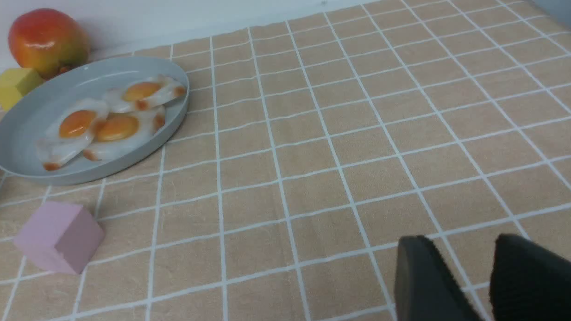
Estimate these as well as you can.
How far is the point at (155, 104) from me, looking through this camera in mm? 404 mm.
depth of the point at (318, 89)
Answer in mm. 409 mm.
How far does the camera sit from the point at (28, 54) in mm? 452 mm.
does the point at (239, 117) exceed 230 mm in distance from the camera Yes.
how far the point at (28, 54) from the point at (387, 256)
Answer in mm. 422 mm.
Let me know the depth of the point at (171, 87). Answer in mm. 420 mm.
